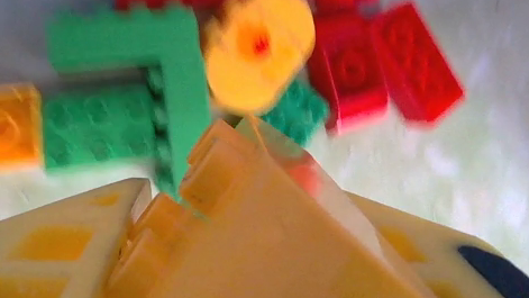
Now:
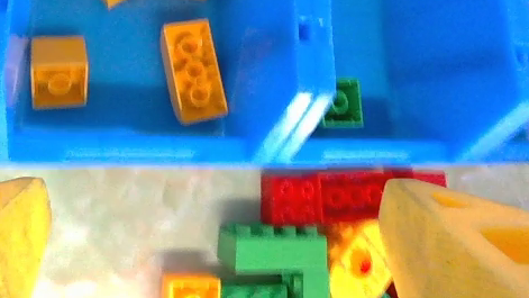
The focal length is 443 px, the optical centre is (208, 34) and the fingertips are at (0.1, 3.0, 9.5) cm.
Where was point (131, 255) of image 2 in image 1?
out of view
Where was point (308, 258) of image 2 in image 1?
[167, 39]
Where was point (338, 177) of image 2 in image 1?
out of view
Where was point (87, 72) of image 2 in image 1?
out of view
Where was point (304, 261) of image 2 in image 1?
[162, 44]
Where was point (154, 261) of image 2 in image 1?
out of view
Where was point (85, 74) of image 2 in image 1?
out of view
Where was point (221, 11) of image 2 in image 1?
out of view
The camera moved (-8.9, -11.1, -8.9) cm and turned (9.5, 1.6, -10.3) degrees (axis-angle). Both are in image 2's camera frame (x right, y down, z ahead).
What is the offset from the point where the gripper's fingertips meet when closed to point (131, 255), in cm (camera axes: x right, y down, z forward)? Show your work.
In image 1: out of view, so can't triangulate
Depth by eye ≈ 27.4 cm
Right of the camera = (x − centre x) × depth ÷ focal length = (131 − 208) × 27.4 ÷ 443 = -4.8 cm
Down from the camera = (y − centre y) × depth ÷ focal length = (255 − 34) × 27.4 ÷ 443 = 13.7 cm
Offset = (right, down, depth) − fingertips = (-4.8, 13.7, 27.4) − (0.1, 3.0, 9.5) = (-4.9, 10.7, 17.9) cm
Between the fingers? no
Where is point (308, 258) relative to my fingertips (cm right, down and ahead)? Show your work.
In image 1: (167, 39)
Lens distortion: small
Corrected for the turn = (167, 39) rotated by (-9.5, -1.6, 10.3) degrees = (147, 104)
Disparity in x = 147 − 308 = -161 px
Pixels from centre = 147 − 208 = -61 px
Depth = (focal length × move right − pixels from centre × move ahead) ÷ disparity = (443 × (-8.9) − (-61) × (-8.9)) ÷ (-161) = (-3942.7 − 542.9) ÷ (-161) = -4485.6 ÷ (-161) = 27.9 cm
Right of the camera = (x − centre x) × depth ÷ focal length = (308 − 208) × 27.9 ÷ 443 = 6.3 cm
Down from the camera = (y − centre y) × depth ÷ focal length = (258 − 34) × 27.9 ÷ 443 = 14.1 cm
Offset = (right, down, depth) − fingertips = (6.3, 14.1, 27.9) − (0.1, 3.0, 9.5) = (6.2, 11.1, 18.4) cm
Between the fingers? no
